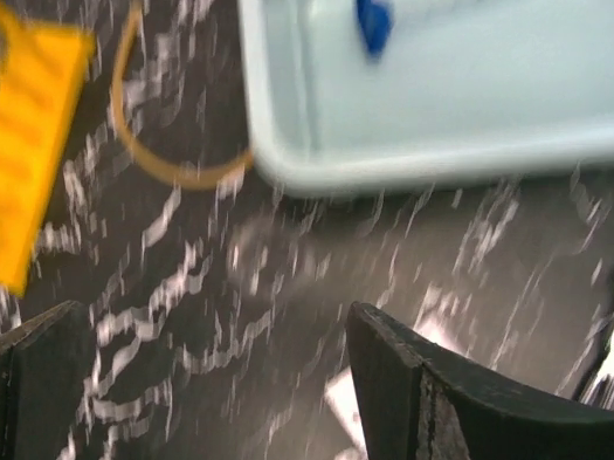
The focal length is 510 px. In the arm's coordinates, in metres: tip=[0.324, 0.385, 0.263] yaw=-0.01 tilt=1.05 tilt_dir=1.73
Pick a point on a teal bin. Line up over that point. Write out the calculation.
Teal bin: at (551, 69)
Spot straight below the gripper: (315, 322)
Error right in the image ≈ 0.174 m
Error up in the image ≈ 0.176 m
Image right, in the arm's axes = (cos(yaw), sin(yaw)) = (cos(-0.01), sin(-0.01)) = (1.000, -0.010)
Image up, in the arm's axes = (-sin(yaw), cos(yaw)) = (0.010, 1.000)
Move = error right × image right + error up × image up = 0.174 × (1.000, -0.010) + 0.176 × (0.010, 1.000) = (0.176, 0.174) m
Target = tip + move = (0.324, 0.385) + (0.176, 0.174) = (0.500, 0.559) m
Length of the move = √(0.176² + 0.174²) = 0.247 m
Lined up to begin with (within 0.02 m)? 0.247 ≥ 0.02, so no
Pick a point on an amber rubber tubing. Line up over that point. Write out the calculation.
Amber rubber tubing: at (193, 178)
Spot straight below the gripper: (315, 322)
Error right in the image ≈ -0.095 m
Error up in the image ≈ 0.118 m
Image right, in the arm's axes = (cos(yaw), sin(yaw)) = (cos(-0.01), sin(-0.01)) = (1.000, -0.010)
Image up, in the arm's axes = (-sin(yaw), cos(yaw)) = (0.010, 1.000)
Move = error right × image right + error up × image up = -0.095 × (1.000, -0.010) + 0.118 × (0.010, 1.000) = (-0.094, 0.119) m
Target = tip + move = (0.324, 0.385) + (-0.094, 0.119) = (0.230, 0.504) m
Length of the move = √((-0.094)² + 0.119²) = 0.152 m
Lined up to begin with (within 0.02 m)? 0.152 ≥ 0.02, so no
